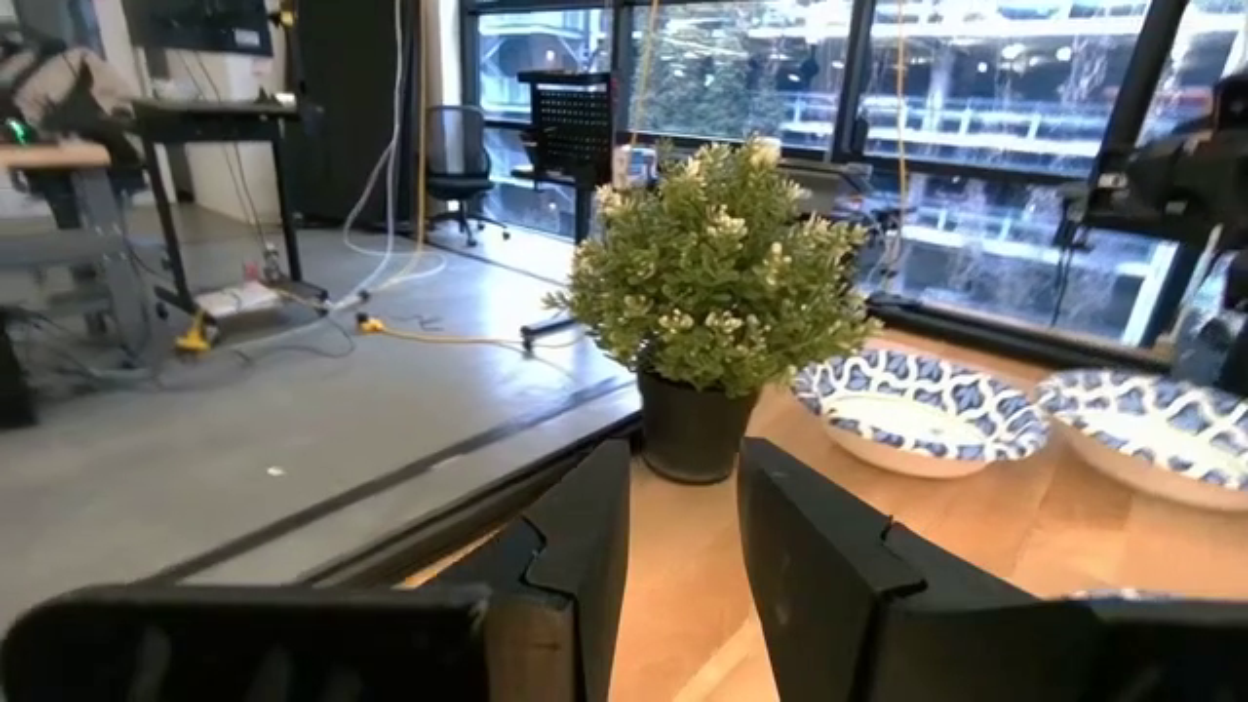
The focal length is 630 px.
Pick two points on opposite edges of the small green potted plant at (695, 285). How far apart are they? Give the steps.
True span ≈ 14.9 cm
Endpoints: (600, 189), (785, 376)
Apparent span = sqrt((785 - 600)^2 + (376 - 189)^2) = 263 px
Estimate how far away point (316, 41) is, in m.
3.599
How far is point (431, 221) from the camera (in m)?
4.039
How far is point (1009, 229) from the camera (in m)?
2.664
